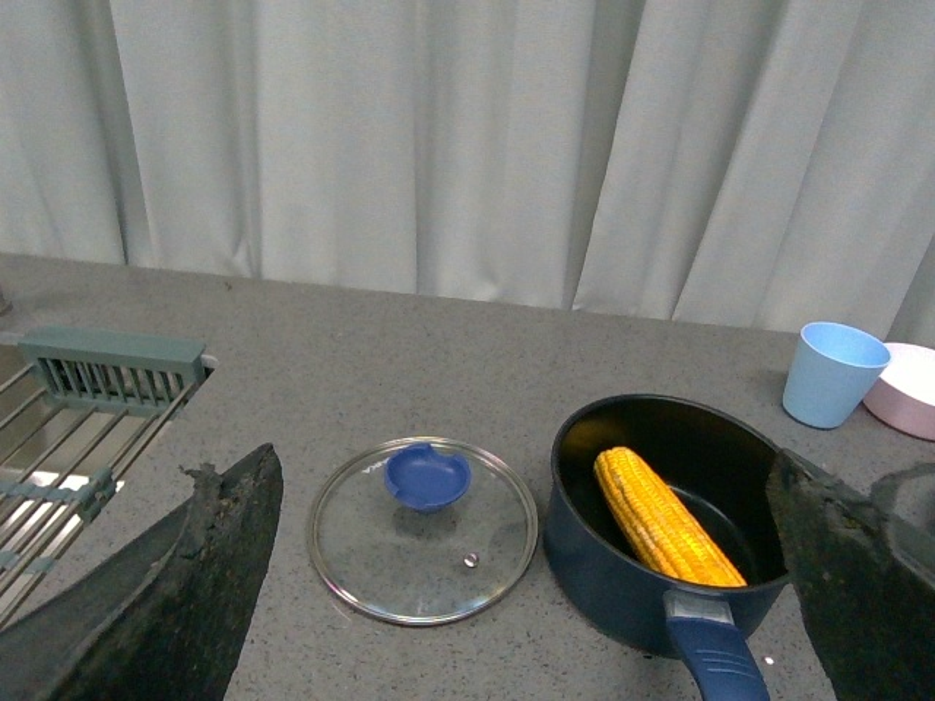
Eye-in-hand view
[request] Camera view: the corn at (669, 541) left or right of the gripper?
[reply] Right.
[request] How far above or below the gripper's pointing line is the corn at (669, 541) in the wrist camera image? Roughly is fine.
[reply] 8 inches down.
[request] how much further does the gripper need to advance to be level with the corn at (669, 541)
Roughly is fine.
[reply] 7 inches.
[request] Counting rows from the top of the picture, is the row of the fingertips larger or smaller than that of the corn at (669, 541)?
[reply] Smaller.
